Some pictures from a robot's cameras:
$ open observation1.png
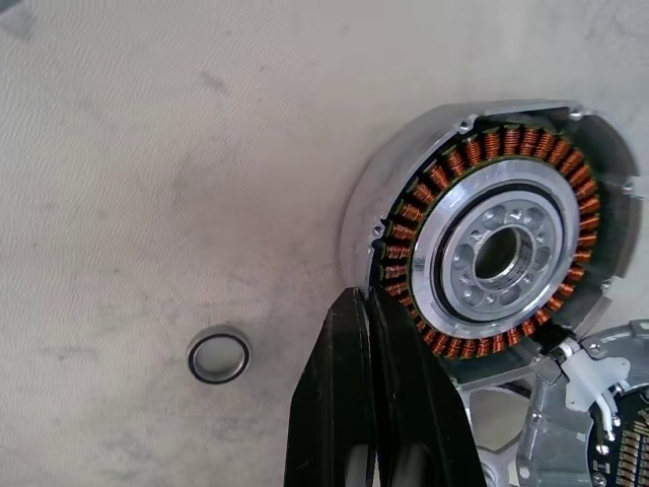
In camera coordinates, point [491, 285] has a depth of 0.122 m.
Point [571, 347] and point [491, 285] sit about 0.027 m from each other.
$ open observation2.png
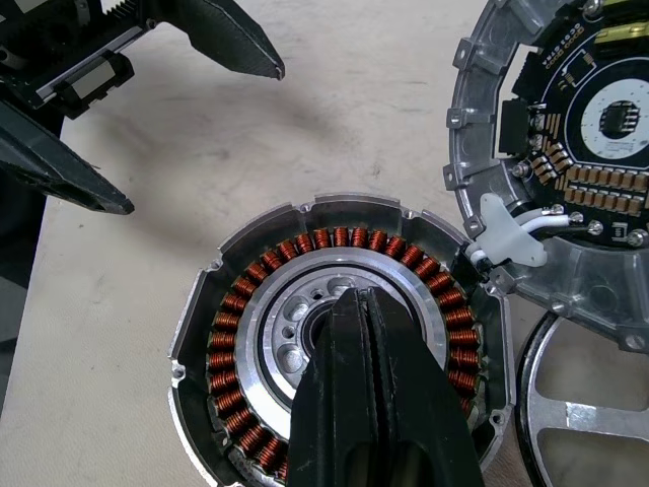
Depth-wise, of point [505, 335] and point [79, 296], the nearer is point [505, 335].
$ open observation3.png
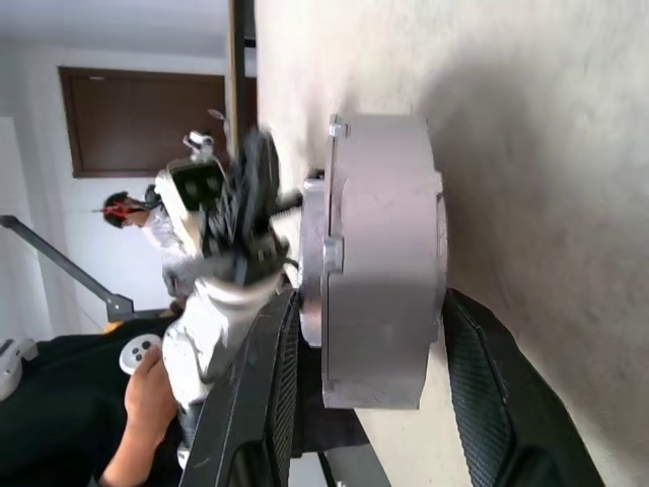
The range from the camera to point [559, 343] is 0.096 m.
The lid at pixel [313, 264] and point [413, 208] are 0.025 m apart.
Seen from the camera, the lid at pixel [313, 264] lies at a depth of 0.092 m.
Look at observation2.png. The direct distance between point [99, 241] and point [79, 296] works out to 0.025 m.
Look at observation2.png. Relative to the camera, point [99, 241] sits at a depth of 0.165 m.
